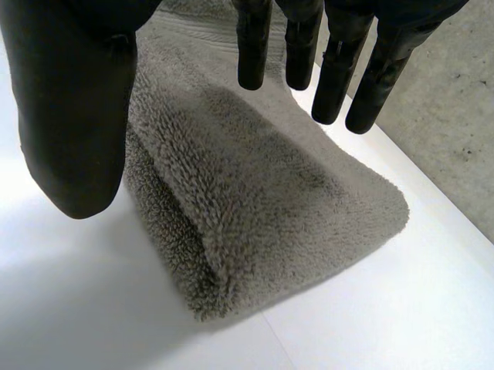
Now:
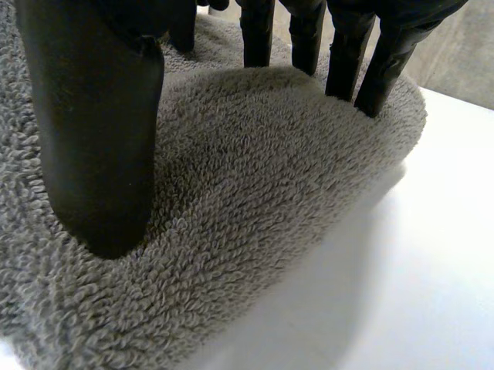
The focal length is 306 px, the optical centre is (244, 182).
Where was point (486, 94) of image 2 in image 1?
[394, 128]
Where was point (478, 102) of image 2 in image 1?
[387, 133]
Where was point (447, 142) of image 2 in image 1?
[345, 146]
